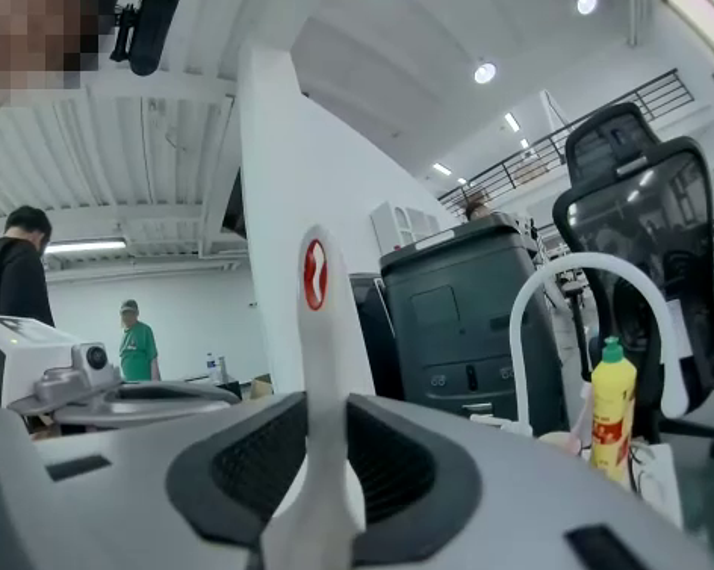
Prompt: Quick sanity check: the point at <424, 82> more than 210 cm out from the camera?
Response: yep

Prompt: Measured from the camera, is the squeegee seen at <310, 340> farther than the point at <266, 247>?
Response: nope

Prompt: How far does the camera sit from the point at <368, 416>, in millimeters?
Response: It's roughly 92 mm from the lens.

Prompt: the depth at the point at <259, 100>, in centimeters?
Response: It's about 70.6 cm away.

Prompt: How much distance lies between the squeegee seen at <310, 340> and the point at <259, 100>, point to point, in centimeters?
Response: Just about 102.6 cm.

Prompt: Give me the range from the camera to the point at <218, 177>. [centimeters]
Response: The depth is 182.4 cm.

